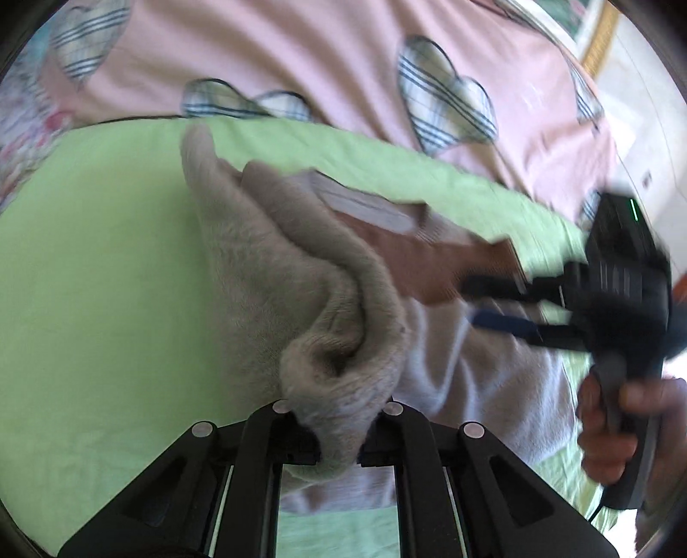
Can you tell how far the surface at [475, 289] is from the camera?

13.8 centimeters

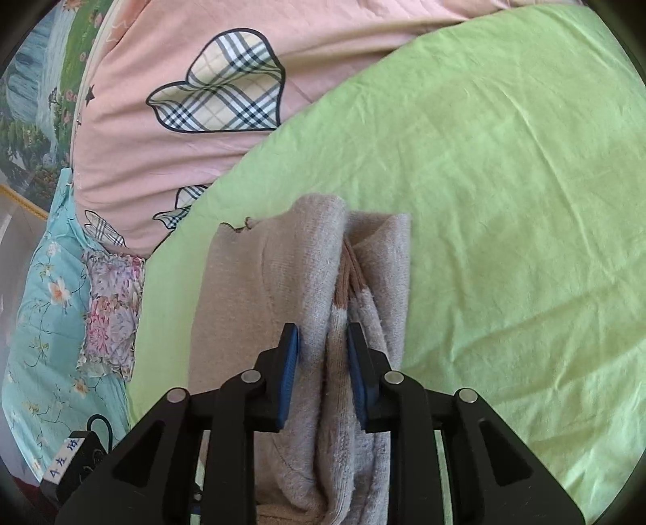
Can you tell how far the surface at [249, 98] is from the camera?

26.7 centimeters

